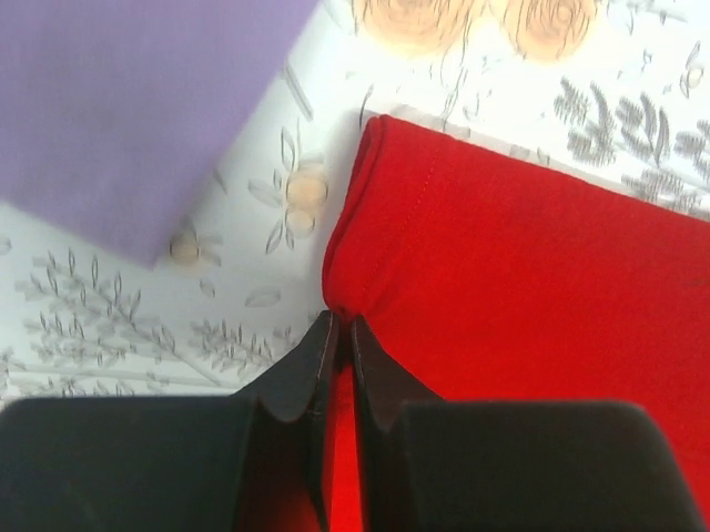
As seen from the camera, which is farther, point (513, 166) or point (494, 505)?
point (513, 166)

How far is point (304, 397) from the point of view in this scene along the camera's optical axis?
78 millimetres

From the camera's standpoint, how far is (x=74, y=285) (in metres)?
0.13

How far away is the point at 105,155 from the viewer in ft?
0.36

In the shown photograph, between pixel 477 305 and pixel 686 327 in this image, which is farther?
pixel 686 327

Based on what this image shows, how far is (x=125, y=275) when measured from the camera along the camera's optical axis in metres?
0.14

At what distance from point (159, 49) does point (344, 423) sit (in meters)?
0.14

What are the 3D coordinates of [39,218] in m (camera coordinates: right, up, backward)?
(-0.089, 0.015, -0.124)

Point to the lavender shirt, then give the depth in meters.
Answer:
(123, 111), 0.105 meters

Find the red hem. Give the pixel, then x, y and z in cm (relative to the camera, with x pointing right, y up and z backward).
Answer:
(521, 278), at (6.3, -0.3, -15.5)

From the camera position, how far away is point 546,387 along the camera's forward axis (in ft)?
0.59

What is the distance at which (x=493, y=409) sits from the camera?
0.03 meters

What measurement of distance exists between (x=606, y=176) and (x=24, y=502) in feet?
0.56

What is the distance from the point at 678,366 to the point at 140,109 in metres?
0.23

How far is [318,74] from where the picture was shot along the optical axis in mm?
122

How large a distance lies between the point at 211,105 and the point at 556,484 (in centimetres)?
10.9

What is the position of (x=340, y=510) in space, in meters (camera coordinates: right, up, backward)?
(-0.003, -0.103, -0.185)

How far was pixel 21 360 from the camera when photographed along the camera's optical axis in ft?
0.46

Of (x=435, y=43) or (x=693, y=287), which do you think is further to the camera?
(x=693, y=287)
